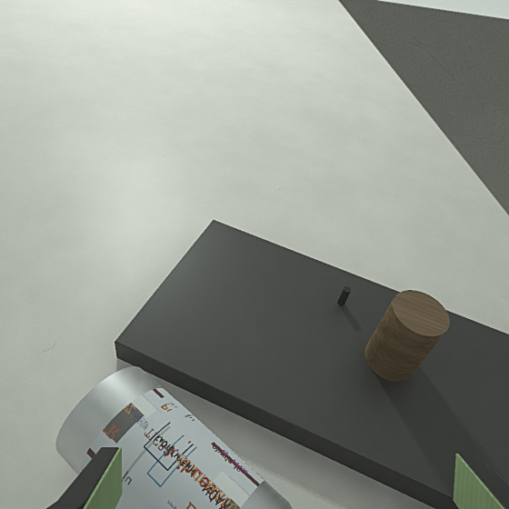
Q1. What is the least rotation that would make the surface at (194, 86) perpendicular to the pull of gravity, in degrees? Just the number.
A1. 0

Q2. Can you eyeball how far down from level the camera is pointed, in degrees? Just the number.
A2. 44

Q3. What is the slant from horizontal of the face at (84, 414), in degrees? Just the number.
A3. 28

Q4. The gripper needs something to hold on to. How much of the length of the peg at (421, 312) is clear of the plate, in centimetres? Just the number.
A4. 4.1

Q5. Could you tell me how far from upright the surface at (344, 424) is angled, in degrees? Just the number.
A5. 90

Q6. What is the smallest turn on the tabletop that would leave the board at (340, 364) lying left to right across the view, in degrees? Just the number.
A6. 22

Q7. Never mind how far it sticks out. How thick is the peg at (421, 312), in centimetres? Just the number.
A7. 2.8

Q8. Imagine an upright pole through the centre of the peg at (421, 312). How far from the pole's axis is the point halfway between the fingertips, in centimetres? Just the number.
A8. 11.2

